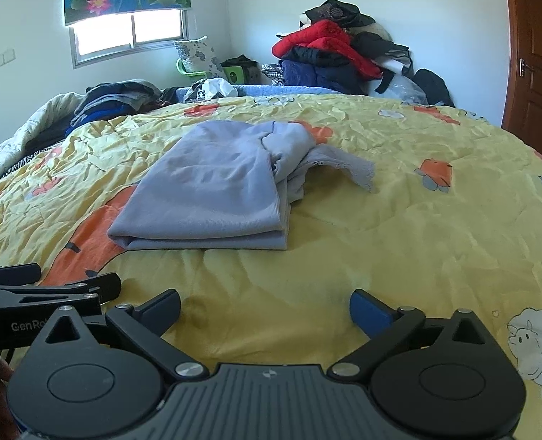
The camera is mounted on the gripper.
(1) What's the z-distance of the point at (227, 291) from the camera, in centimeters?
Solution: 15.6 centimeters
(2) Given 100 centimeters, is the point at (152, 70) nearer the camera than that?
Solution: no
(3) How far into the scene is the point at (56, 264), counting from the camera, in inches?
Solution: 7.1 inches
